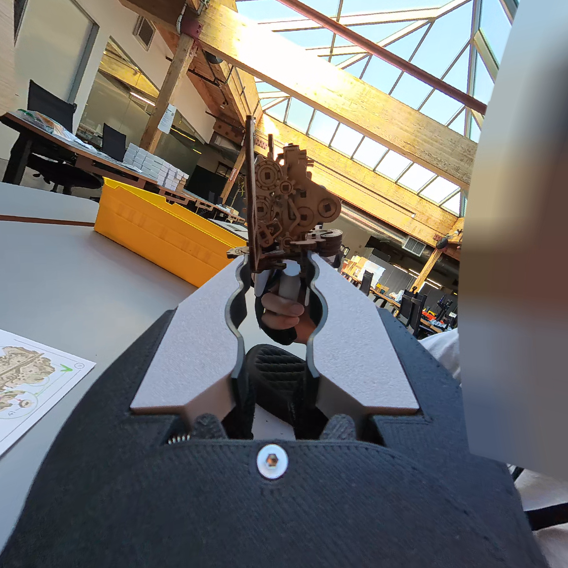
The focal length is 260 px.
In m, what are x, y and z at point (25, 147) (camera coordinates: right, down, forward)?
(-1.841, -0.977, 1.813)

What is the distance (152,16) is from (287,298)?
5767 mm

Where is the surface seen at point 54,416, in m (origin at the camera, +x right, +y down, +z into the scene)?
(-0.145, 0.084, 0.165)

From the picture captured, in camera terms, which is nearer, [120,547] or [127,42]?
[120,547]

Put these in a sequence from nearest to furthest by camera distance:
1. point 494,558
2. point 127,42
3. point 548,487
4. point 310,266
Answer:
point 494,558, point 310,266, point 548,487, point 127,42

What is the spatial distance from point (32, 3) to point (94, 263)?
5.20 metres

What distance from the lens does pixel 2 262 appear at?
0.904ft

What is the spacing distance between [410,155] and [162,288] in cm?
478.7

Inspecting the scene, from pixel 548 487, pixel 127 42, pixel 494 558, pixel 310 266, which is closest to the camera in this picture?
pixel 494 558

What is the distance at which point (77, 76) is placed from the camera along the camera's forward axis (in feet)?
13.06

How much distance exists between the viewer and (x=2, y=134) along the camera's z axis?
3406 millimetres

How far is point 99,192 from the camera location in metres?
3.77

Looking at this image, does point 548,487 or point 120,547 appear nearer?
point 120,547

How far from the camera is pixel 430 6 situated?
15.656 ft

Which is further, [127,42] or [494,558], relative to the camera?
[127,42]

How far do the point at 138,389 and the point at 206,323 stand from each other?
0.089 feet

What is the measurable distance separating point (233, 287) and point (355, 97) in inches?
193.60

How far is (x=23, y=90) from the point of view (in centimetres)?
342.3

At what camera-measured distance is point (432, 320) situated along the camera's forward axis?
11.394 feet

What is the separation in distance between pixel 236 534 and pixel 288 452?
0.01 metres

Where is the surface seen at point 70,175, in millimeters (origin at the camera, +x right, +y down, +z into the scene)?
(-1955, -995, 2344)

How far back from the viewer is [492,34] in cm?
455.7

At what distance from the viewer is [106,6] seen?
3.80m
